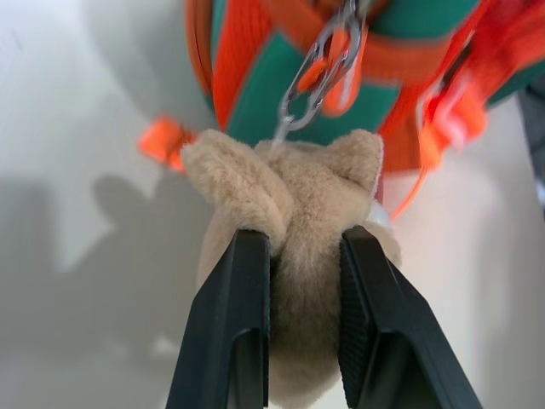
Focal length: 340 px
The metal clip at (314, 70) has a depth from the camera of 9.3 cm.
The plush toy at (298, 214) has a depth from the camera of 8.6 cm.
The surface at (67, 255) has a depth from the camera of 14.5 cm.
The surface at (294, 301) has a depth from the camera of 7.8 cm.
The surface at (472, 267) has a depth from the camera of 22.8 cm.
The surface at (261, 251) has a depth from the camera of 7.2 cm.
Between the surface at (472, 267) and the plush toy at (298, 214), the distance is 19.7 cm.
